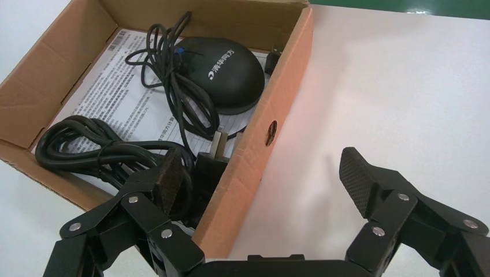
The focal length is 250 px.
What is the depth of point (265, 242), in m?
0.170
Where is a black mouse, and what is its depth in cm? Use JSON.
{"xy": [220, 64], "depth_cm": 19.2}
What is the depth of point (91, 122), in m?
0.220
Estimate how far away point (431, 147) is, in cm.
16.3
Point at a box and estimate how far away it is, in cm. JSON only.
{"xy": [267, 24], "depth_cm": 20.5}
